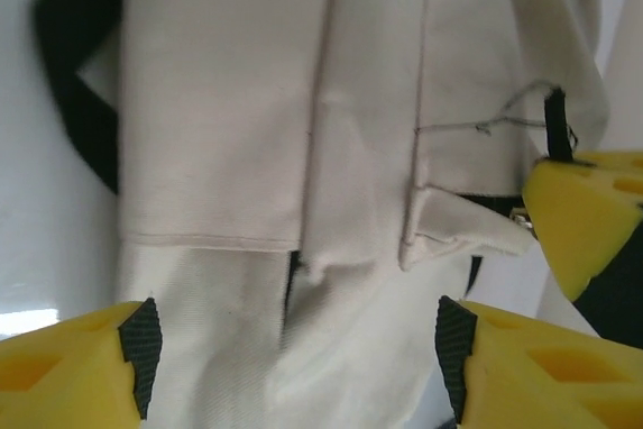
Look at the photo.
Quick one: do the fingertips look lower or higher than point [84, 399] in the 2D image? higher
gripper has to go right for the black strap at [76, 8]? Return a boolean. false
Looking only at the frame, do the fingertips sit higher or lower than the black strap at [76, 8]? lower
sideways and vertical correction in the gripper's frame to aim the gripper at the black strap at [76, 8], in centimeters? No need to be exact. left: 8 centimetres / up: 5 centimetres
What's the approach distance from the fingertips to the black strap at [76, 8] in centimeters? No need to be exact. 9 centimetres
